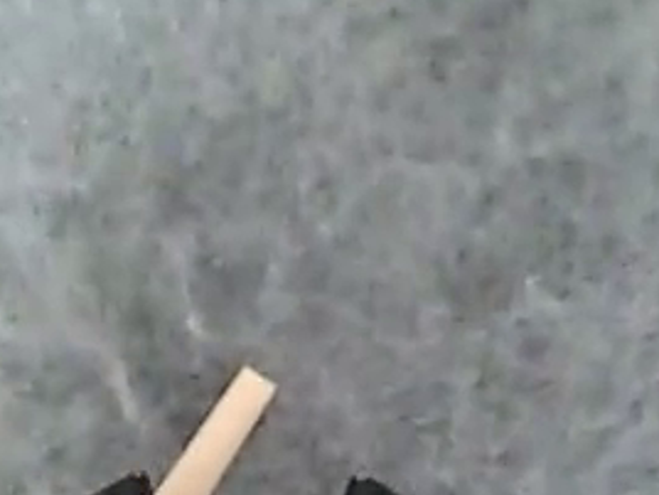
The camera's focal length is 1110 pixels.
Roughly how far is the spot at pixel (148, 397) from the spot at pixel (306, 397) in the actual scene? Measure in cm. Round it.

around 2 cm

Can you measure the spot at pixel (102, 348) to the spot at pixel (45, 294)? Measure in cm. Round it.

around 1 cm

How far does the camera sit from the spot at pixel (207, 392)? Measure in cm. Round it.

around 13 cm

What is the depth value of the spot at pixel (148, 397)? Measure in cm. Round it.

around 13 cm

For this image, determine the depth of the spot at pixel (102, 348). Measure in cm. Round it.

around 13 cm

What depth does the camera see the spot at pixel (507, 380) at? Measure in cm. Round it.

around 13 cm

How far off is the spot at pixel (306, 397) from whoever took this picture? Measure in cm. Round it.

around 13 cm

